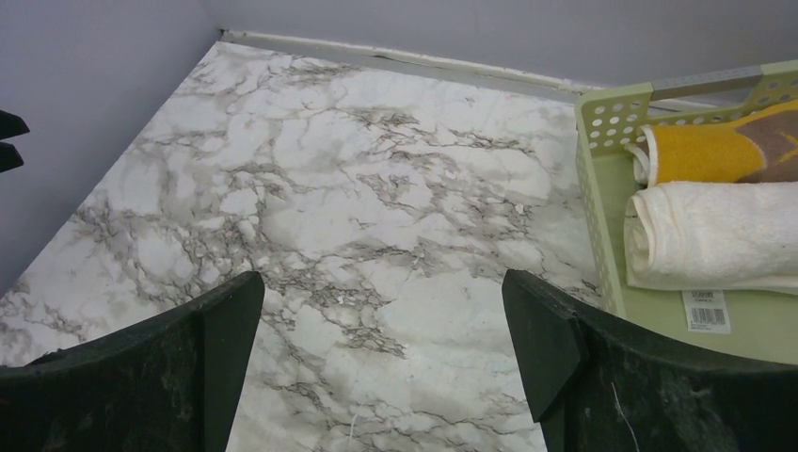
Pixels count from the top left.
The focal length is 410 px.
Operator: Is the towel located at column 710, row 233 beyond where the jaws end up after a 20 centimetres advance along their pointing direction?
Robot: Nope.
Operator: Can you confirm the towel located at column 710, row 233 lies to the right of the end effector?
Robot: Yep.
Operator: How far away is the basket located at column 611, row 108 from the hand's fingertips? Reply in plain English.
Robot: Around 31.1 centimetres to the basket located at column 611, row 108.
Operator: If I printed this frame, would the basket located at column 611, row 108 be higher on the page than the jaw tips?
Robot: Yep.
